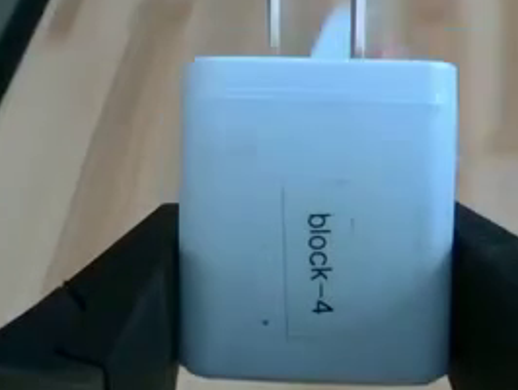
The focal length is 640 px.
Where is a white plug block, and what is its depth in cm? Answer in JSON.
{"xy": [320, 133], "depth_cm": 8.7}
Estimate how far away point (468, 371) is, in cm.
8.6
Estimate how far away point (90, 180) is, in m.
0.351
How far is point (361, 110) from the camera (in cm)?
8.7
